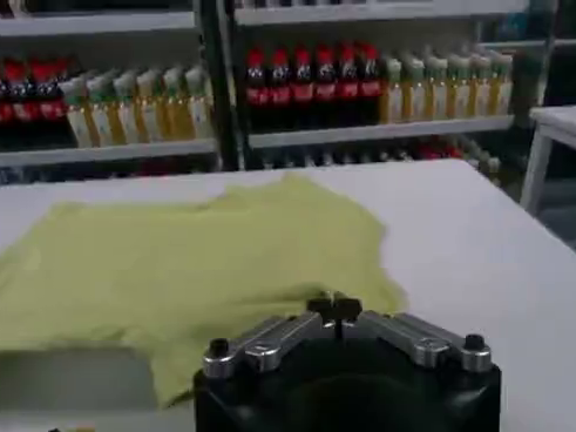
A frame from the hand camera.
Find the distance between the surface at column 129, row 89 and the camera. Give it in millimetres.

1238 millimetres

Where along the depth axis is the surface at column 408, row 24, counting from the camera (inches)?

55.9 inches

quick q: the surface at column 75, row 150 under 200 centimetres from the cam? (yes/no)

Yes

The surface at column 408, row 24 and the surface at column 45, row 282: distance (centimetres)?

143.3 centimetres

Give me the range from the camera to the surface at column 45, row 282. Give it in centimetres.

48.0 centimetres

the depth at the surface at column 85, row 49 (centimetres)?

142.9 centimetres

